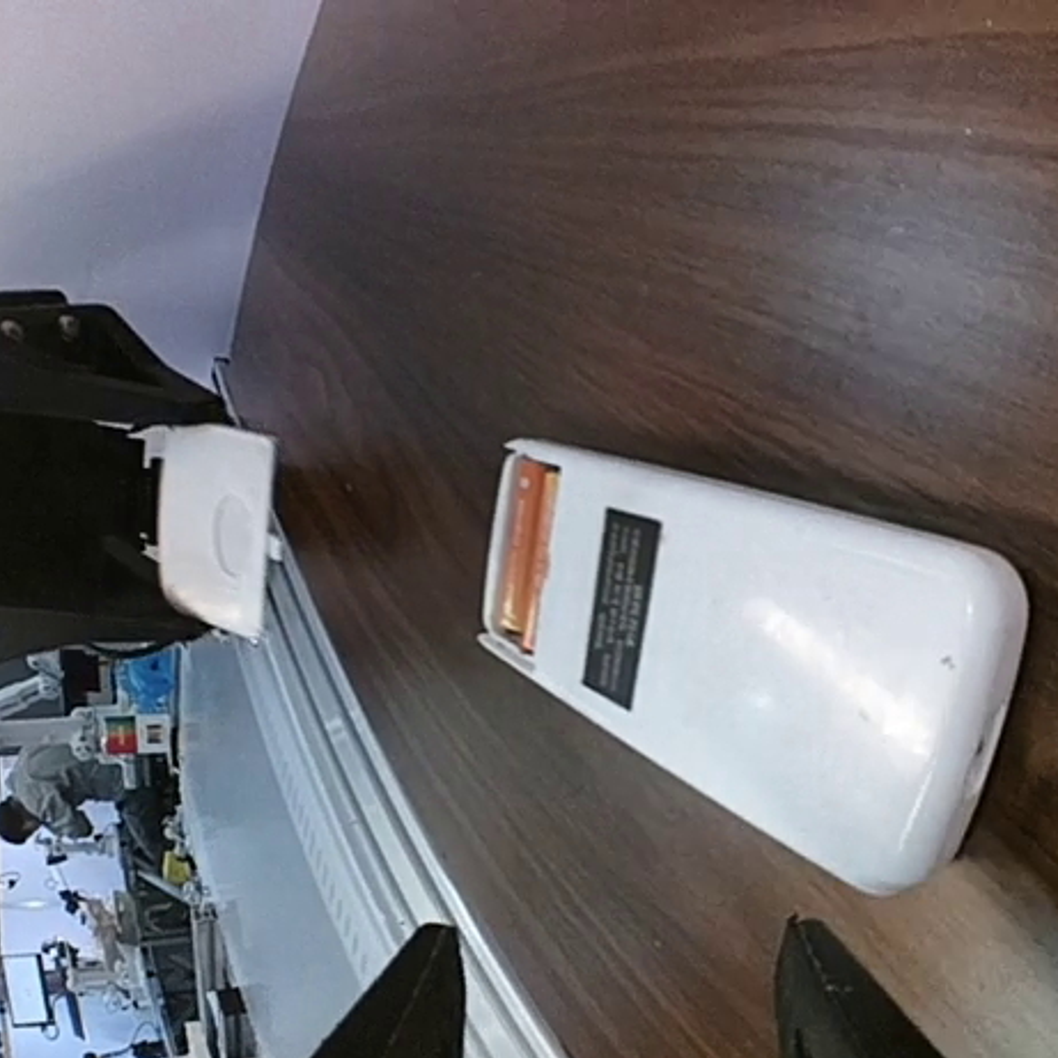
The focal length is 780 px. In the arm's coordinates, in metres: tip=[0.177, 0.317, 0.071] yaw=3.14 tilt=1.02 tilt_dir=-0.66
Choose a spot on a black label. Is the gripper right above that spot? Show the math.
Black label: pixel (629, 538)
Spot straight below the gripper: (859, 876)
Offset right in the image ≈ -0.035 m
Offset up in the image ≈ 0.063 m
Image right, in the arm's axes = (cos(yaw), sin(yaw)) = (cos(3.14), sin(3.14)) = (-1.000, 0.002)
Image up, in the arm's axes = (-sin(yaw), cos(yaw)) = (-0.002, -1.000)
Move = offset right × image right + offset up × image up = -0.035 × (-1.000, 0.002) + 0.063 × (-0.002, -1.000) = (0.035, -0.063) m
New position = tip + move = (0.177, 0.317) + (0.035, -0.063) = (0.212, 0.254) m
Length of the move = √(0.035² + (-0.063)²) = 0.072 m
Lined up (within 0.02 m)? 0.072 ≥ 0.02, so no
